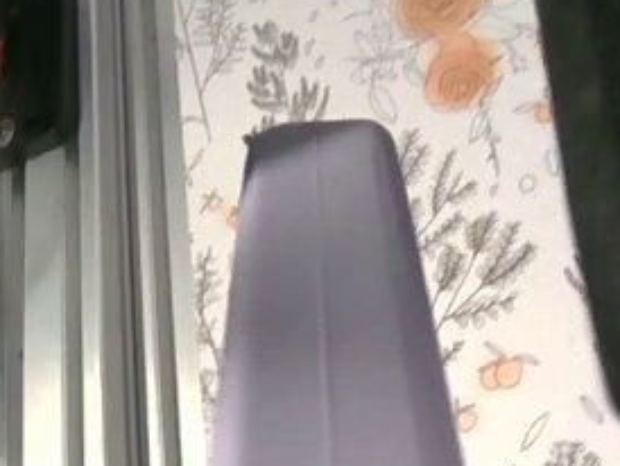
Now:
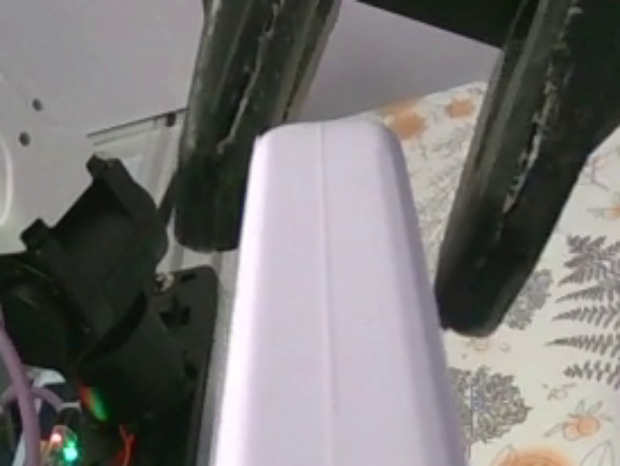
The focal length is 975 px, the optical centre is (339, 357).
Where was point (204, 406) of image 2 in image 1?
out of view
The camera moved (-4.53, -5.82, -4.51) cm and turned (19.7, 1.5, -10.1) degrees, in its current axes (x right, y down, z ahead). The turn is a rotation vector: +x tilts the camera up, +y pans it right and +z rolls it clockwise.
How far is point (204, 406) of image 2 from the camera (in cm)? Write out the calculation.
In image 1: out of view, so can't triangulate
Depth: about 53.8 cm
